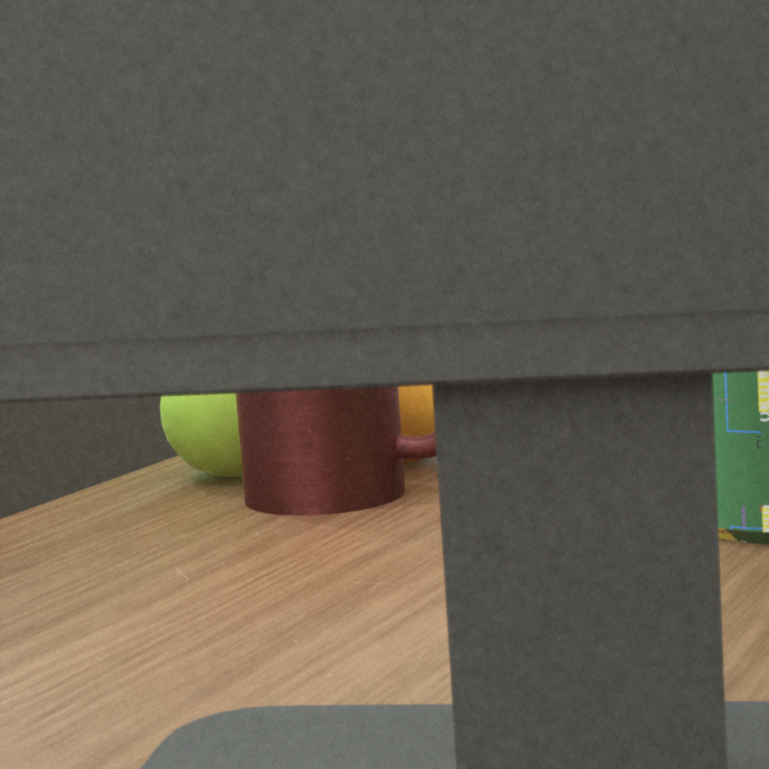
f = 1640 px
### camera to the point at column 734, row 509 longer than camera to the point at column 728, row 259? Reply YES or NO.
YES

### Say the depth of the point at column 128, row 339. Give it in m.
0.325m.

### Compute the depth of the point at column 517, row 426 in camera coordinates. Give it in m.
0.325m from the camera.

